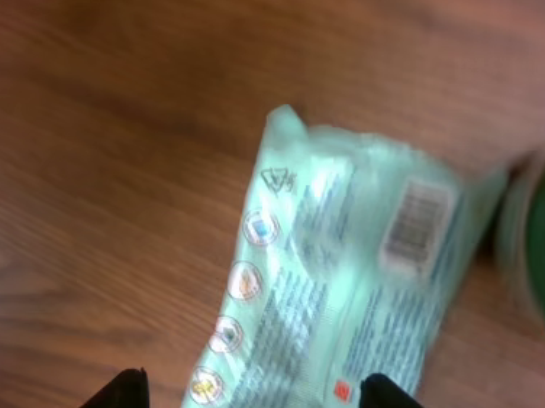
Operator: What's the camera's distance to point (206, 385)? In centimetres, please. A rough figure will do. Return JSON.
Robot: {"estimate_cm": 15}
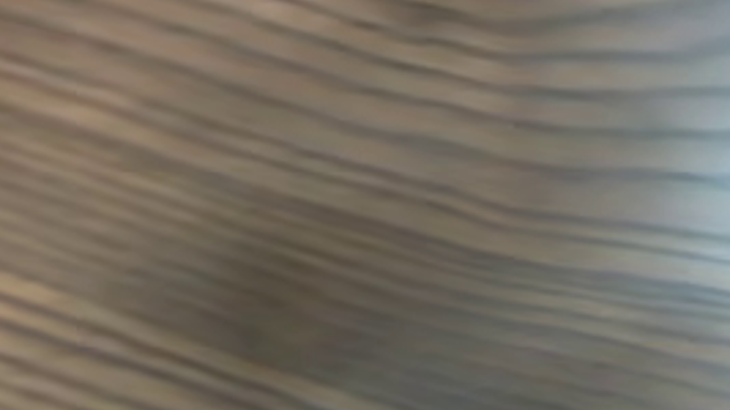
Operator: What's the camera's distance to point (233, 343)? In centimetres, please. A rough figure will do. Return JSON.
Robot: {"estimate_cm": 21}
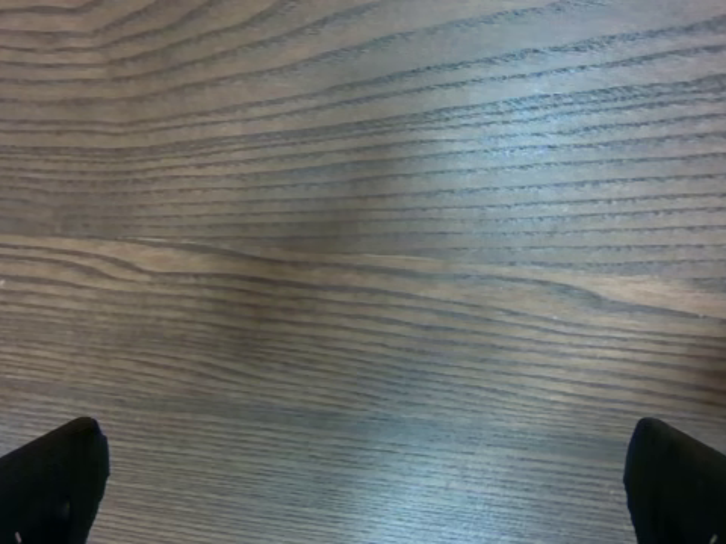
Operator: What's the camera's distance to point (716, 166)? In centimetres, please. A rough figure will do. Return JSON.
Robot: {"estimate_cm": 19}
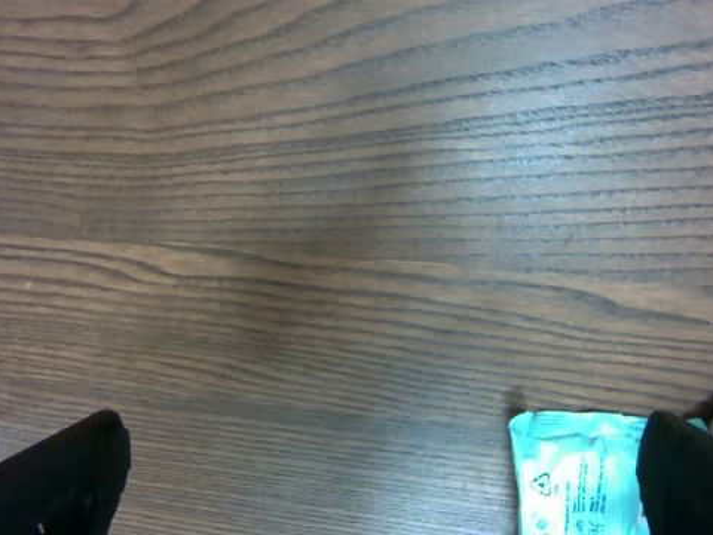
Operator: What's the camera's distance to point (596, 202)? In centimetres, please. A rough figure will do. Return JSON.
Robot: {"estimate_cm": 20}
